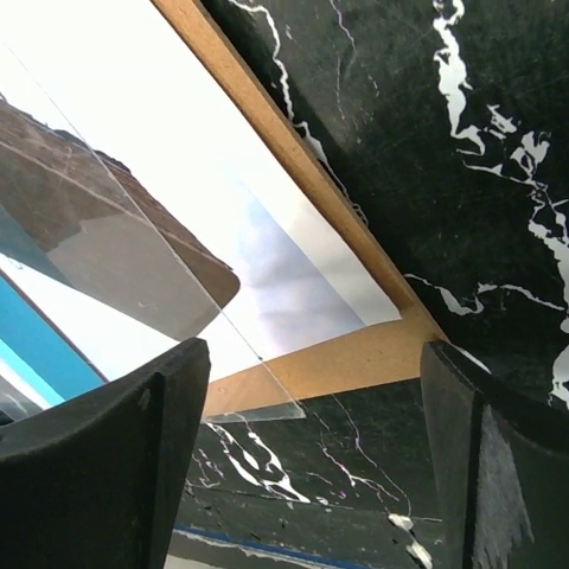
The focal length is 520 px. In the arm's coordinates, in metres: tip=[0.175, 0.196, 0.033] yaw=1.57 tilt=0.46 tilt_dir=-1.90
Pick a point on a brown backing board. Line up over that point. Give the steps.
Brown backing board: at (368, 358)
Spot straight below the gripper: (335, 314)
Error right in the picture ≈ 0.011 m
Error up in the picture ≈ -0.017 m
Picture right, in the arm's axes = (cos(yaw), sin(yaw)) = (cos(1.57), sin(1.57)) = (0.001, 1.000)
Picture up, in the arm's axes = (-sin(yaw), cos(yaw)) = (-1.000, 0.001)
Move = error right × picture right + error up × picture up = 0.011 × (0.001, 1.000) + (-0.017) × (-1.000, 0.001) = (0.017, 0.011) m
New position = tip + move = (0.175, 0.196) + (0.017, 0.011) = (0.192, 0.207) m
Distance to move = √(0.017² + 0.011²) = 0.02025 m
Lined up to begin with (within 0.02 m)? 0.02025 ≥ 0.02, so no
